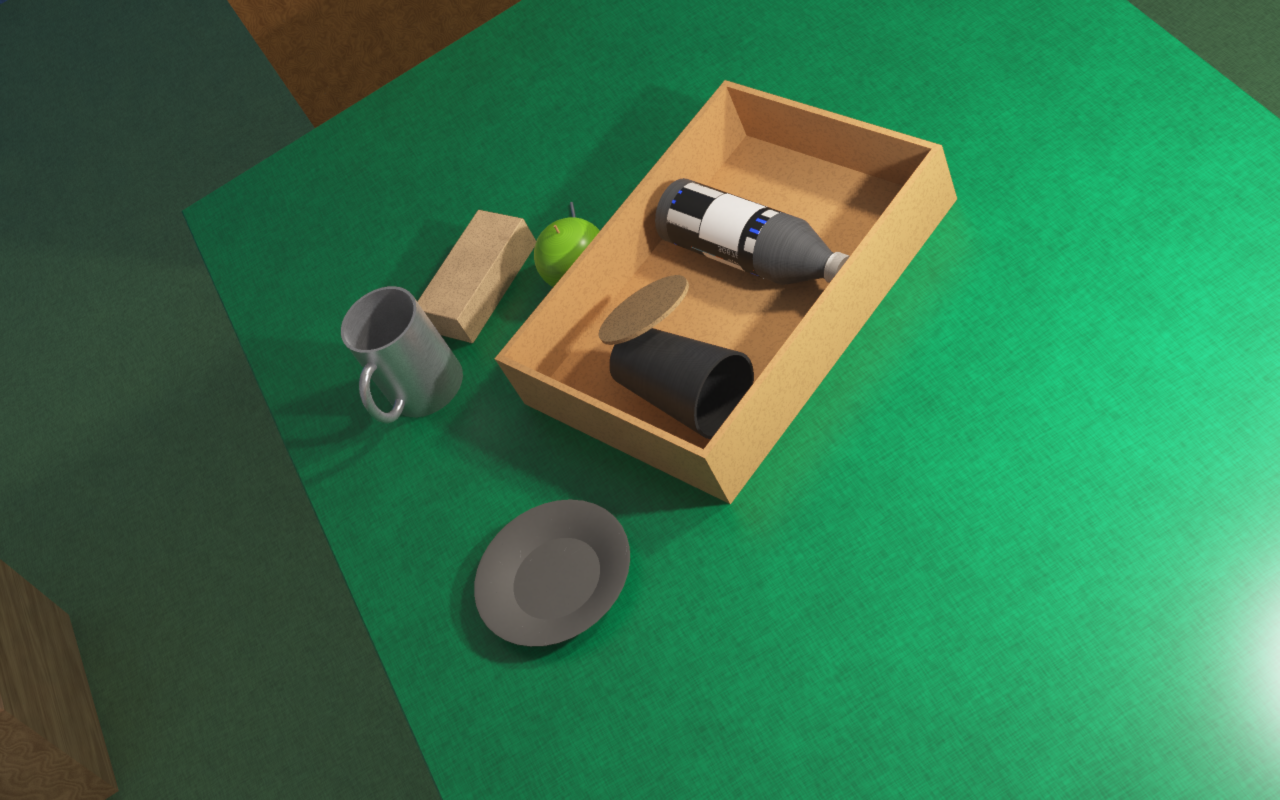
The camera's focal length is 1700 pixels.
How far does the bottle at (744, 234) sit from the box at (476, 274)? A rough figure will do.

1 ft

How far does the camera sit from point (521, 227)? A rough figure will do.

6 ft

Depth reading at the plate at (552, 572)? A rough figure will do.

5 ft

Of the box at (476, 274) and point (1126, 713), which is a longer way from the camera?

the box at (476, 274)

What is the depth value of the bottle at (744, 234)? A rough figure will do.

5 ft

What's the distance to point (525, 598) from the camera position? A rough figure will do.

5 ft

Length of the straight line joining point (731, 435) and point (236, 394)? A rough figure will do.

6 ft

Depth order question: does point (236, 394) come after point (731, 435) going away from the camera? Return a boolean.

true

